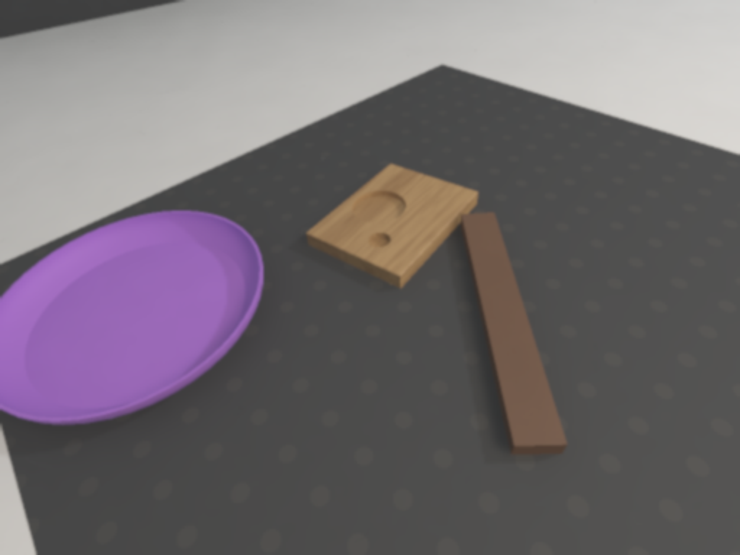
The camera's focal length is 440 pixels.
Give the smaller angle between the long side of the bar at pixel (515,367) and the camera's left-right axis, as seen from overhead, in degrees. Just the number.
90
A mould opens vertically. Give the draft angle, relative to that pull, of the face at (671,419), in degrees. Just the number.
90
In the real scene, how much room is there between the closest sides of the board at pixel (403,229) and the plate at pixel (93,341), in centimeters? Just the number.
3.2
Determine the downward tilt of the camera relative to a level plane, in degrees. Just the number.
45
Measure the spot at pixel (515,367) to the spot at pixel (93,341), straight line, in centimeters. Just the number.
21.5
